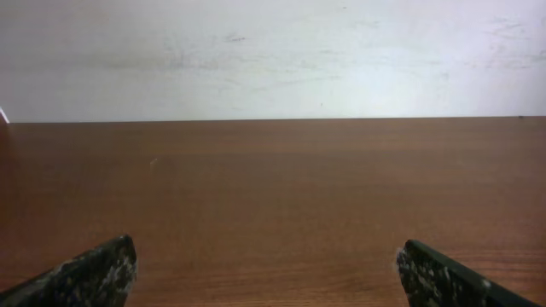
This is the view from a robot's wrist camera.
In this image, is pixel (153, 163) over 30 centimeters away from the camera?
yes

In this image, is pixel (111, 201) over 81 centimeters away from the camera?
no

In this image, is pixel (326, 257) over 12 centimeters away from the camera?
yes

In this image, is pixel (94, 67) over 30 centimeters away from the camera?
yes

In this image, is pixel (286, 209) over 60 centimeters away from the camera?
no

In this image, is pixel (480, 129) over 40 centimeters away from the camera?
yes

